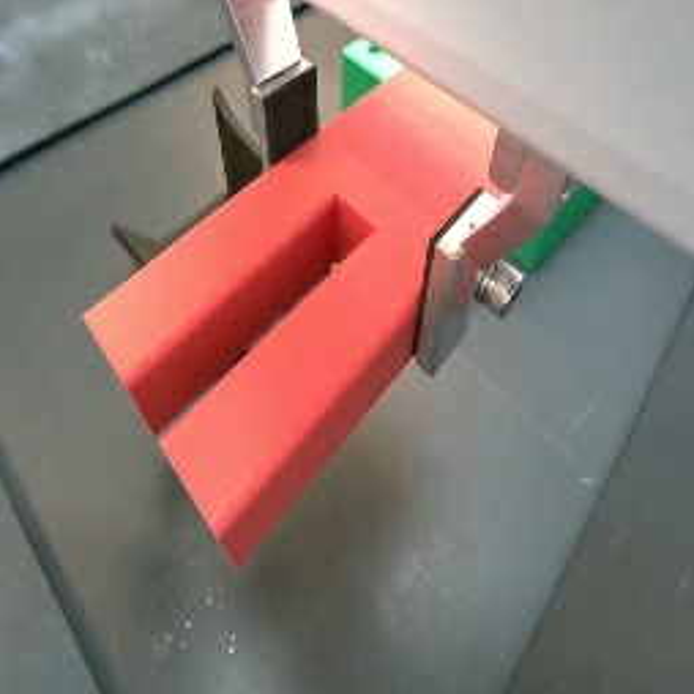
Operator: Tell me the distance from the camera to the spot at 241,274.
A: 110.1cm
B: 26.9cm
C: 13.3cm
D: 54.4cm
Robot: C
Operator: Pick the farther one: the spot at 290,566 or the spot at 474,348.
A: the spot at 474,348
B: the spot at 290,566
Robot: A
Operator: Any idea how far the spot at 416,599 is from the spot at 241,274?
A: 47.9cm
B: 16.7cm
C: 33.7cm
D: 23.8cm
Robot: B
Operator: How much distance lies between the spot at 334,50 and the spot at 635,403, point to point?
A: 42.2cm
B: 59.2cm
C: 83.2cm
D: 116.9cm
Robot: A
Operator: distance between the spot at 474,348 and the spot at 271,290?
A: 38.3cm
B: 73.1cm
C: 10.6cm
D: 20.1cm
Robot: D
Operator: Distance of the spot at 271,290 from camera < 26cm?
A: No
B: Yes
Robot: B
